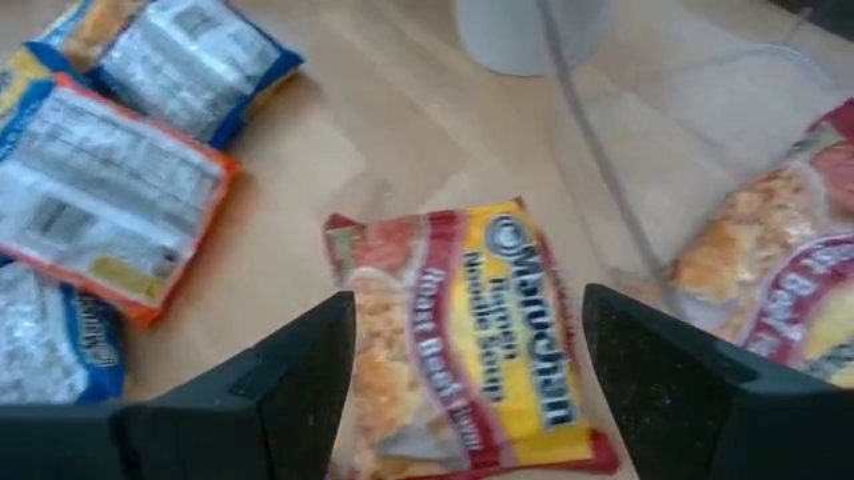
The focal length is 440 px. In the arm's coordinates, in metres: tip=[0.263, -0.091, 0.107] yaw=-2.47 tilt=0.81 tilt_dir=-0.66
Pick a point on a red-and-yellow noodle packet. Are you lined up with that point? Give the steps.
Red-and-yellow noodle packet: pixel (466, 332)
Spot straight below the gripper: (497, 363)
Gap right in the image ≈ -0.013 m
Gap up in the image ≈ 0.013 m
Image right, in the arm's axes = (cos(yaw), sin(yaw)) = (cos(-2.47), sin(-2.47)) = (-0.783, -0.622)
Image up, in the arm's axes = (-sin(yaw), cos(yaw)) = (0.622, -0.783)
Move = gap right * image right + gap up * image up = -0.013 * (-0.783, -0.622) + 0.013 * (0.622, -0.783) = (0.018, -0.002) m
New position = tip + move = (0.263, -0.091) + (0.018, -0.002) = (0.281, -0.093) m
Distance to move = sqrt(0.018^2 + (-0.002)^2) = 0.018 m
Lined up (within 0.02 m)? 0.018 < 0.02, so yes
